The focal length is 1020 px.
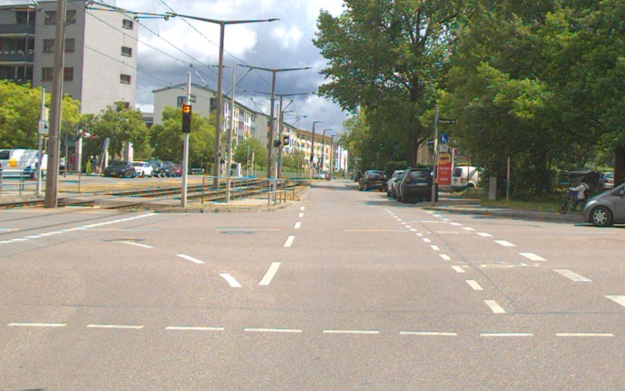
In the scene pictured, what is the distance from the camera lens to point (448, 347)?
8344 mm

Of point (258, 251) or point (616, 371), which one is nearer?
point (616, 371)

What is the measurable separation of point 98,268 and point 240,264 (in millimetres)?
2031

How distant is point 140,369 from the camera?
7.55 meters

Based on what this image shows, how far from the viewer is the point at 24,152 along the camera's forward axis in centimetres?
6935

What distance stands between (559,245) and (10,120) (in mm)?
55034

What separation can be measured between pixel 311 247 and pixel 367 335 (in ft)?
30.3

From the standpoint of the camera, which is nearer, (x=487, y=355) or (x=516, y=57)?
(x=487, y=355)

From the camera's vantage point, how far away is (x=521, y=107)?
41.2 metres

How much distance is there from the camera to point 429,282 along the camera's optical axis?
42.7 feet

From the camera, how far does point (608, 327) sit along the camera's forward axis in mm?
9316

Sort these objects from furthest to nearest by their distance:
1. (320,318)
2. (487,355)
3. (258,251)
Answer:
(258,251) > (320,318) > (487,355)

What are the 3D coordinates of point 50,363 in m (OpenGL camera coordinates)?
(-1.90, -1.16, -7.75)

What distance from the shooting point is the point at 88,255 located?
16.4 m

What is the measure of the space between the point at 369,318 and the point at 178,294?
259 centimetres

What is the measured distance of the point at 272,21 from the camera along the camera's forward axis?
60.8m

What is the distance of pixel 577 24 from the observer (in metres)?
44.4

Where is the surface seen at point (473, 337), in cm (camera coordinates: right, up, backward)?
(141, -119, -888)

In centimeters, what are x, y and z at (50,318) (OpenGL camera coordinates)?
(-242, -109, -987)

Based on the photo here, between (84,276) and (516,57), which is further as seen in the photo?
(516,57)

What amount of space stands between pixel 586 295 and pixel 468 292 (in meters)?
1.38

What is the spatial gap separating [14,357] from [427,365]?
3101mm

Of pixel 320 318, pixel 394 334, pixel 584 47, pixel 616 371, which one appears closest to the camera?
pixel 616 371
